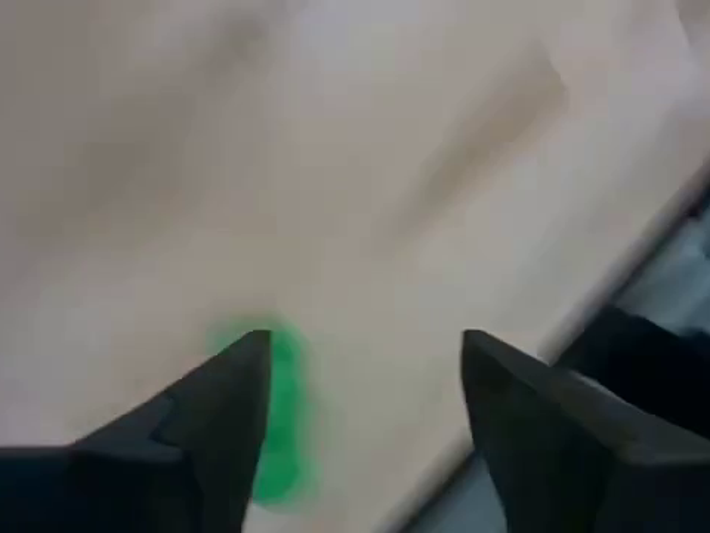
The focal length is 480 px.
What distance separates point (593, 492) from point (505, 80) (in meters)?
0.188

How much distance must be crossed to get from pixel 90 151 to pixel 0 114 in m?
0.027

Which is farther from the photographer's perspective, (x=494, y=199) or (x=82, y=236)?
(x=494, y=199)

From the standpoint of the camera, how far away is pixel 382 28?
185 millimetres

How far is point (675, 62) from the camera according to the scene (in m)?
0.249

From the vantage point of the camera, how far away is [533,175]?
233 mm

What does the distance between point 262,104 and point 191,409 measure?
0.135 m

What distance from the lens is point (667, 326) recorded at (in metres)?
0.278

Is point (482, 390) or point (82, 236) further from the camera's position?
point (82, 236)

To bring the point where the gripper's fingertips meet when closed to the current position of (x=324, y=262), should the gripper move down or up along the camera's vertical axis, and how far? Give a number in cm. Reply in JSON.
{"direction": "up", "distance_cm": 2.2}

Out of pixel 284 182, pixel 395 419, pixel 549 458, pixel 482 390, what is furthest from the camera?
pixel 395 419

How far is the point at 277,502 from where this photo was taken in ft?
0.744

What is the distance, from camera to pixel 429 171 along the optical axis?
210mm

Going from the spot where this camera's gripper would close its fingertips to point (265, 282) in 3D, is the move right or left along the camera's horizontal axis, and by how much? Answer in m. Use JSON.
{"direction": "left", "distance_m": 0.040}

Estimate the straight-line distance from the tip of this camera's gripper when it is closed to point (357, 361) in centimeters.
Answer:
11.6

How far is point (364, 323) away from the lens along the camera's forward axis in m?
0.218

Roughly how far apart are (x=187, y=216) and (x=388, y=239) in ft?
0.279

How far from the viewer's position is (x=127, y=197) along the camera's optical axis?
165mm

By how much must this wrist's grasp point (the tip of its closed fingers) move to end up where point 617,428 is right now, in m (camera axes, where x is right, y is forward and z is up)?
(0.032, -0.044, -0.002)

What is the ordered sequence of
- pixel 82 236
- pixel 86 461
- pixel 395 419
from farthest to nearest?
pixel 395 419
pixel 82 236
pixel 86 461

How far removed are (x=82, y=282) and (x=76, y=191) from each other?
0.032 metres

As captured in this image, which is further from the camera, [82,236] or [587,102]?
[587,102]

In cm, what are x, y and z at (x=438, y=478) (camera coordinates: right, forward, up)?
(4.6, 26.6, -11.7)

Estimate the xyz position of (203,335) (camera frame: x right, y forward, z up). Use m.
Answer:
(-0.061, 0.190, -0.028)

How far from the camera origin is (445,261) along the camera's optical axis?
227mm

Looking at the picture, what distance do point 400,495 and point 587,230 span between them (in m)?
0.172

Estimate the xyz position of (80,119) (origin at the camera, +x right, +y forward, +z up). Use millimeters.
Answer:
(-91, 153, 49)
